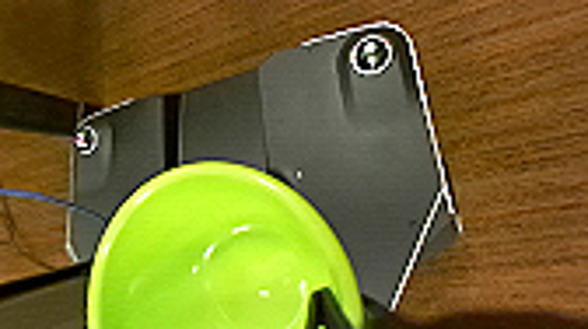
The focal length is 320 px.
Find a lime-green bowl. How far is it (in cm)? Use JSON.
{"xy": [222, 257], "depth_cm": 16.5}
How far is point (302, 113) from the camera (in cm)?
46.0
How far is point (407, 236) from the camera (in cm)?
38.0
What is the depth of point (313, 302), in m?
0.10
